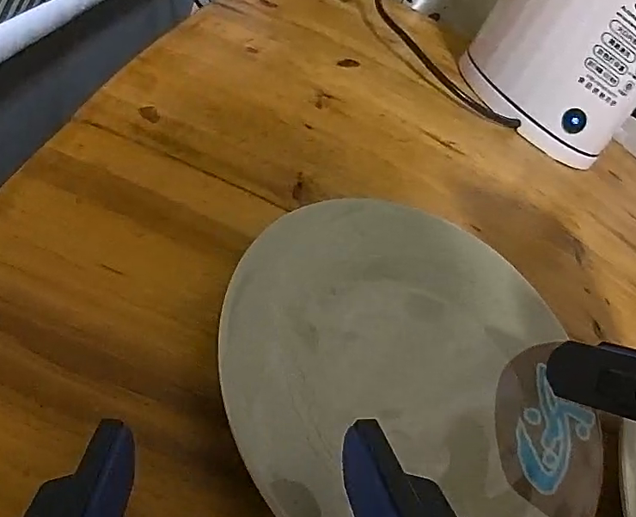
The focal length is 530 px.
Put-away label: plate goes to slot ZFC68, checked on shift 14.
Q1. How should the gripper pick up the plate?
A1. Gently by the rim, keeping it level.

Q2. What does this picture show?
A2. A pale grey-green plate with a blue design on a brown patch sits on a wooden table, with black gripper fingers in front and a white appliance with buttons behind it.

Q3. Is the pale grey-green plate at x=367, y=341 more distant from the camera than 30 centimetres? Write 1 for yes and 0 for no.
A3. 0

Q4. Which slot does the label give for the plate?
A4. The label says the plate goes to slot ZFC68.

Q5. Tell which is farther away: the point at x=83, y=255 or the white electric kettle at x=599, y=40.
A5. The white electric kettle.

